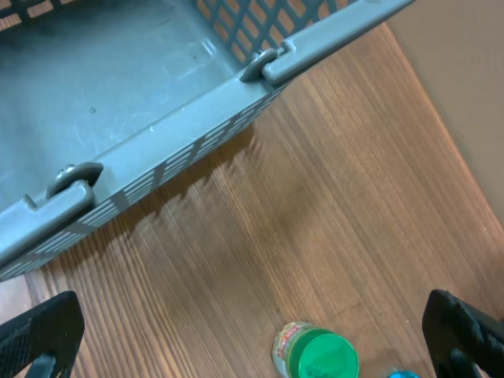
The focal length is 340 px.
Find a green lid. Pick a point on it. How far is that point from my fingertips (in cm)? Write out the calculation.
Where the fingertips would meet: pixel (251, 310), depth ≈ 9.5 cm
Green lid: pixel (328, 360), depth ≈ 33.3 cm
Forward = object depth - fingertip depth = 33.3 - 9.5 = 23.8 cm
Right of the fingertips ≈ 7.3 cm
Down from the fingertips ≈ 13.5 cm
Total distance = √(forward² + right² + down²) = √(23.8² + 7.3² + 13.5²) = 28.3 cm
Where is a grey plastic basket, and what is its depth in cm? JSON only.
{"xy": [110, 89], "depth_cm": 39.0}
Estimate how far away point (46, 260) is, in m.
0.350
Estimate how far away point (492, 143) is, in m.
0.509
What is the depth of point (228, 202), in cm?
43.0
